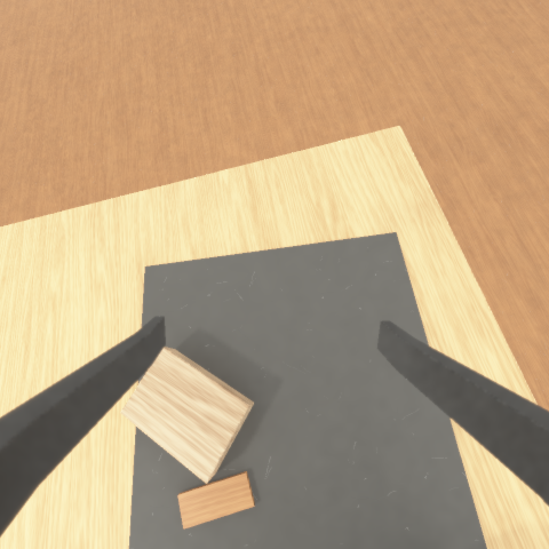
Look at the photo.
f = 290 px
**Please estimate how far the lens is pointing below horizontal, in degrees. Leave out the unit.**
70

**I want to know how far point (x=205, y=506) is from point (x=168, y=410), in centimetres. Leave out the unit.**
8

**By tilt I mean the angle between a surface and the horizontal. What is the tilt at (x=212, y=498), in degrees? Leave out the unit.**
0

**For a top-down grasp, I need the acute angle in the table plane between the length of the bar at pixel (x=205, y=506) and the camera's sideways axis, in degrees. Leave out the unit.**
19

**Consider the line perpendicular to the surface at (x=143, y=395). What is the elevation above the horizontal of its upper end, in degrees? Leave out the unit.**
90

